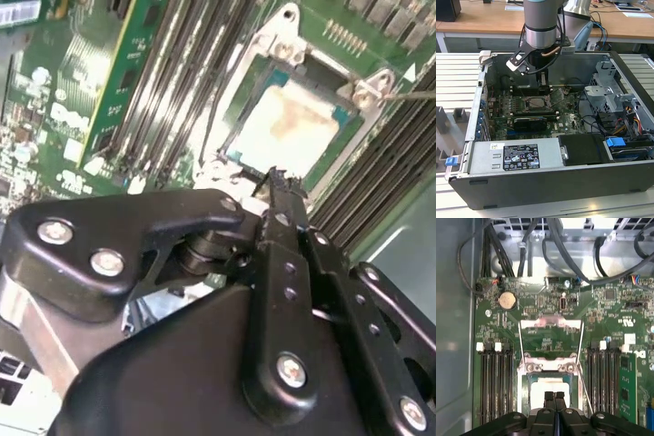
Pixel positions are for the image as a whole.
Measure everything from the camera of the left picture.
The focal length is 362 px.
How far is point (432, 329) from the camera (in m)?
0.103
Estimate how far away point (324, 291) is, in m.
0.101
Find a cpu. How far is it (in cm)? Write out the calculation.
Position in the image: (291, 136)
Edge pixels: (263, 171), (313, 92)
Apparent size = √((313 - 263)² + (171 - 92)²) = 93 px
True size ≈ 4.8 cm
Distance from the camera = focal length × true size / apparent size = 362 × 4.8 / 93 = 18.7 cm
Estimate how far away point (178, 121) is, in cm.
18.8
